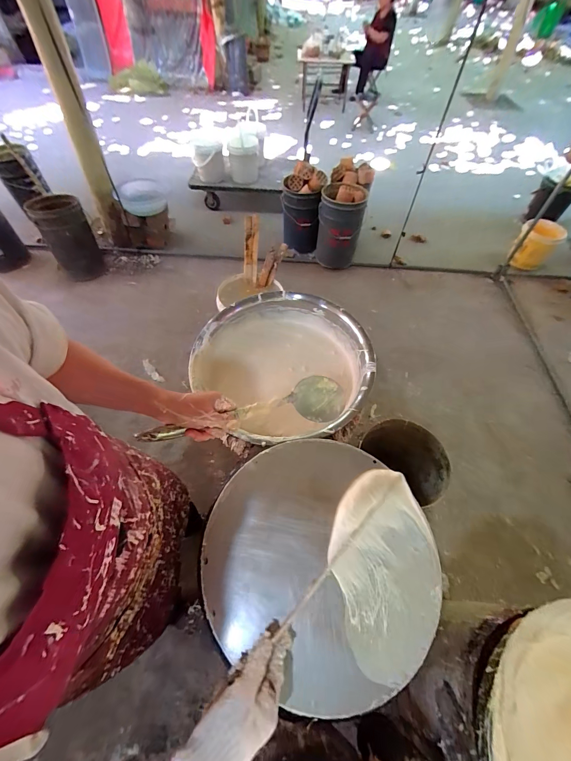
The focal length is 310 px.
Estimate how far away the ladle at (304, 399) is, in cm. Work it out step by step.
Edges: (135, 436), (341, 412)
Physical size ≈ 34.6 cm
Size in pixels = √((341 − 135)² + (436 − 412)²) = 207 px
Depth = focal length × physical size / size in pixels = 310 × 34.6 / 207 = 51.8 cm
